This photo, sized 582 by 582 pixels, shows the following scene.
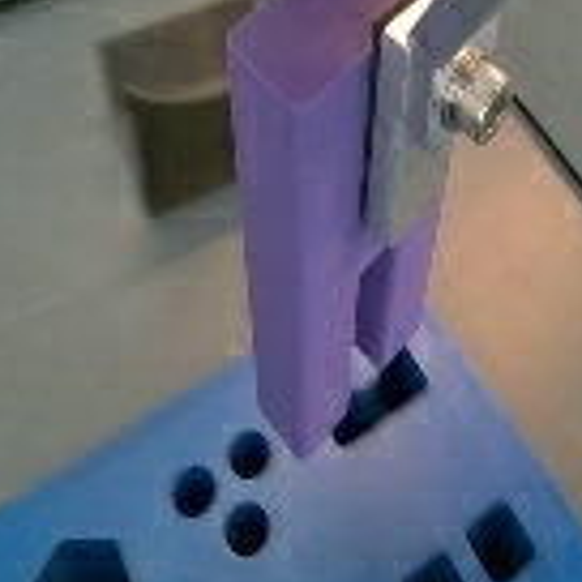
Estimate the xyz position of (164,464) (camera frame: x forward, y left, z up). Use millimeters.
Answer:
(291, 54, -56)

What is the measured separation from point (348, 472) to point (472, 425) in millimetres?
59

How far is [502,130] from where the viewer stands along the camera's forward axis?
1.553 ft

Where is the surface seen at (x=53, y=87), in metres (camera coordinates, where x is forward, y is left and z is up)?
(0.503, 0.176, 0.113)

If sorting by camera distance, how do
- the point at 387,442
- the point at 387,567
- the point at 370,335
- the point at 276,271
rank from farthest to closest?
the point at 387,442 → the point at 387,567 → the point at 370,335 → the point at 276,271

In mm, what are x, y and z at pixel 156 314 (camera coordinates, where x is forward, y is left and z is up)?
(396, 79, -10)

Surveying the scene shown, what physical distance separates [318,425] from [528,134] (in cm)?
34.4

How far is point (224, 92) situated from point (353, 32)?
0.295m

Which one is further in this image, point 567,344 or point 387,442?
point 567,344

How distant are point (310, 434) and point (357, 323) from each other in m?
0.030

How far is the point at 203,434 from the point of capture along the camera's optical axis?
0.298 m

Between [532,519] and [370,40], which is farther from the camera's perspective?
[532,519]

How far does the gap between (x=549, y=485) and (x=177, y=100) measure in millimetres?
256

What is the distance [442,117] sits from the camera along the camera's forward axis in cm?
11.6

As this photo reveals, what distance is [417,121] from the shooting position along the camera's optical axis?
0.118m

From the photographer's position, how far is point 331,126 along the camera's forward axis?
0.120 metres

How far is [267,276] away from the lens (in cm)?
15.1

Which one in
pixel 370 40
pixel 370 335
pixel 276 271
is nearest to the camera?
pixel 370 40

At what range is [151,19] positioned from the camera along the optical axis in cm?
54.5

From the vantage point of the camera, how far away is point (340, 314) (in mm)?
160

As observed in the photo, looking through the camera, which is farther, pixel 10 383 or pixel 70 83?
pixel 70 83

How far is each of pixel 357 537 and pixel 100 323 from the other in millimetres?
193

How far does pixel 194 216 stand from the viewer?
1.430 feet
